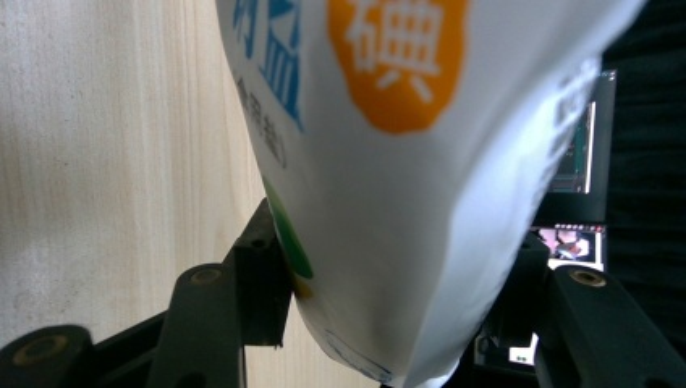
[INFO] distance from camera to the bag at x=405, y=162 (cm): 4.5
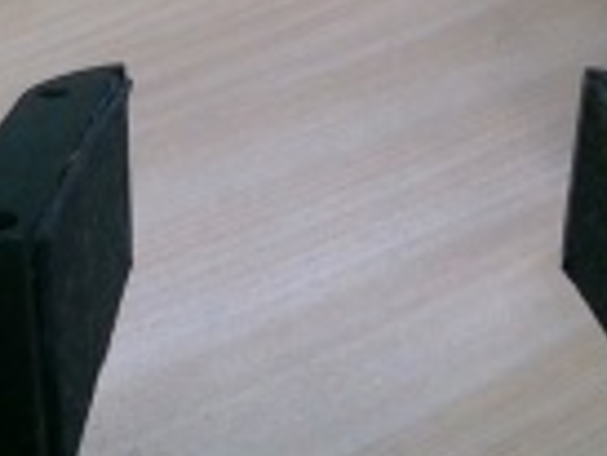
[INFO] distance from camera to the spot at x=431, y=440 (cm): 17.3
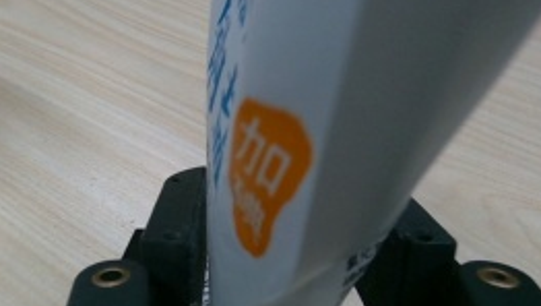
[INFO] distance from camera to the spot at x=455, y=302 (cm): 7.3
